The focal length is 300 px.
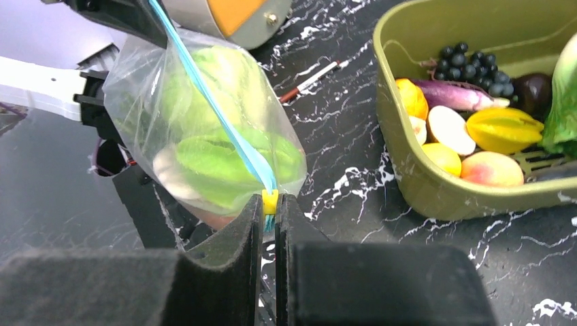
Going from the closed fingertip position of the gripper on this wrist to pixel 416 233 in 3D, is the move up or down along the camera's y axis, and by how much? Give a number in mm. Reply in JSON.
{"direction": "down", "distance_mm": 77}

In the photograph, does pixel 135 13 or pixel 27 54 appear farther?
pixel 27 54

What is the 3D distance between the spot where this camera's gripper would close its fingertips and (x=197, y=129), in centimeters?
9.0

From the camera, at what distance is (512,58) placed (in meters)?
0.473

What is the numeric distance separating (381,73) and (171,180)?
0.281 m

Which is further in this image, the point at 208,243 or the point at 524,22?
the point at 524,22

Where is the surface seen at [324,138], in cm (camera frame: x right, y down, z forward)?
(6.0, -4.8, 50.5)

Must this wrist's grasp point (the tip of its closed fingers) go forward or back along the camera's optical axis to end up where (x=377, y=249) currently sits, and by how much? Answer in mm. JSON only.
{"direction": "back", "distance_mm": 115}

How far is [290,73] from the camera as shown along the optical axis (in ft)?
1.915

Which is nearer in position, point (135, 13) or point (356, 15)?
point (135, 13)

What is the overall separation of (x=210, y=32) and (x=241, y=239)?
21.04 inches

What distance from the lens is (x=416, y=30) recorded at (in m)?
0.411

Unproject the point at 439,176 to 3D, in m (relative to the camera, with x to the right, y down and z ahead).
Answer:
(0.140, 0.009, 0.272)

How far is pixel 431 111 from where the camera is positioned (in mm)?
412

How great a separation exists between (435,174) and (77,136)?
2.198ft

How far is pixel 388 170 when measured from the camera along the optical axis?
46.0cm

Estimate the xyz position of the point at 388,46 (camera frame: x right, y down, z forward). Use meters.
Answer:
(0.139, -0.167, 0.409)

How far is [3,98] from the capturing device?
1.346 feet

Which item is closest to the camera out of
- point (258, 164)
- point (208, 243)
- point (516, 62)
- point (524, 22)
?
point (208, 243)

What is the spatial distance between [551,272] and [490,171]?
0.523ft

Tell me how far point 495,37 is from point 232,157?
1.528ft

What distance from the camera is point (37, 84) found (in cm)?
41.2

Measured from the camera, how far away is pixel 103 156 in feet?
1.863

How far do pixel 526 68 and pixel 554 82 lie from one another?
0.110 m

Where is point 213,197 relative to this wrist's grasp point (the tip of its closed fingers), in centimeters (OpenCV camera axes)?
(-4.6, 0.6, 6.2)

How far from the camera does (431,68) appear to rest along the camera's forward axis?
0.463 metres

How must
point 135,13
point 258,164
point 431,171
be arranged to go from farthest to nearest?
1. point 431,171
2. point 135,13
3. point 258,164
